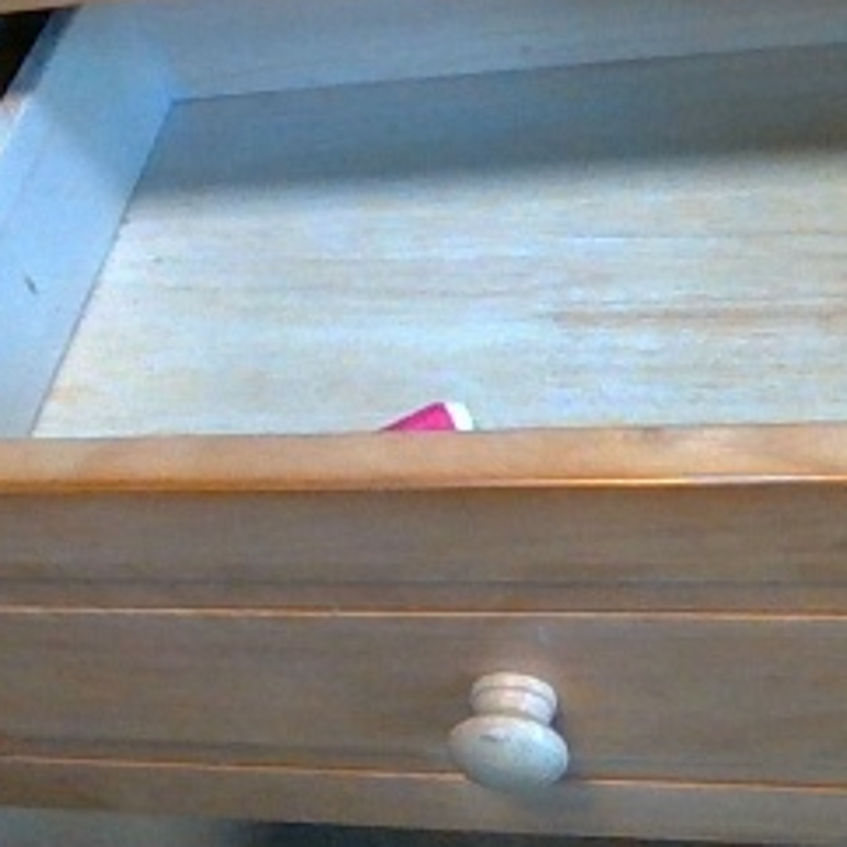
the round knob at (512, 750) how wide
I need it in inches. Reply in plain English.
0.9 inches wide.
